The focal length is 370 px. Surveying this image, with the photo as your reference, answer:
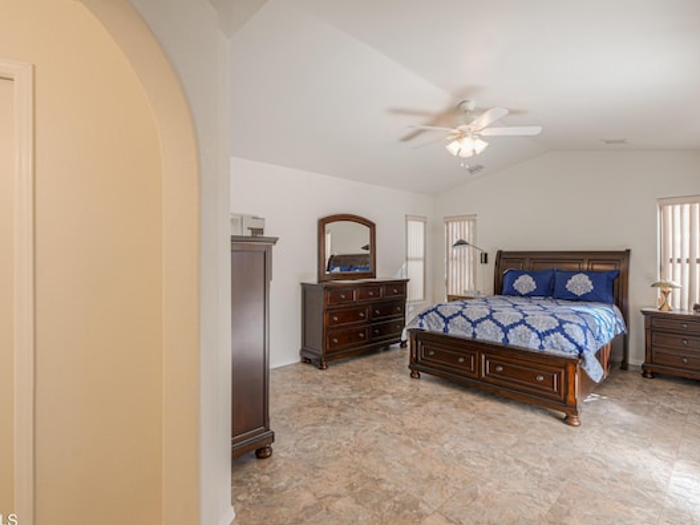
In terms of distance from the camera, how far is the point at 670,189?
431 centimetres

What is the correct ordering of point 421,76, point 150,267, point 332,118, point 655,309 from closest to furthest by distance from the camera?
1. point 150,267
2. point 421,76
3. point 332,118
4. point 655,309

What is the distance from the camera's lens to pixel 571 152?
197 inches

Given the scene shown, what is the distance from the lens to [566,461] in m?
2.41

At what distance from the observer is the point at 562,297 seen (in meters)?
4.59

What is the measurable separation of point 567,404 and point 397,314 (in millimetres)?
2552

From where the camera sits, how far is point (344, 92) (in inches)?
125

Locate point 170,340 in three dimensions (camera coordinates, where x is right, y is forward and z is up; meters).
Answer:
(-0.69, 1.41, -0.30)

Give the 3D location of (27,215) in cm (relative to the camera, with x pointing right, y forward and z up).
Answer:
(-127, 145, 18)

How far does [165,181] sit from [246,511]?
171 centimetres

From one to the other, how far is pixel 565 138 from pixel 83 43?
4.67m

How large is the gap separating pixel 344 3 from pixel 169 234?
1656 millimetres

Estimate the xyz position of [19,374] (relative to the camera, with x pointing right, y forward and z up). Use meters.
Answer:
(-1.30, 1.44, -0.44)

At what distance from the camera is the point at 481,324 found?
3521 millimetres

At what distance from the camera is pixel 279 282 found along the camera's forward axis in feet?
14.7

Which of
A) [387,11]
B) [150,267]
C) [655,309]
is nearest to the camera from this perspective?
[150,267]

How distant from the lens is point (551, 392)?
307 cm

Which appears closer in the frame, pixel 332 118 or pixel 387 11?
pixel 387 11

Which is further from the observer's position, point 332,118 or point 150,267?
point 332,118

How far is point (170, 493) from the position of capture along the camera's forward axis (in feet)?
4.61

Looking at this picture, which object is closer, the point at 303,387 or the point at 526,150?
the point at 303,387

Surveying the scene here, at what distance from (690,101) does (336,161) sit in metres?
3.26

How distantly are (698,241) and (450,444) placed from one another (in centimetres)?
387
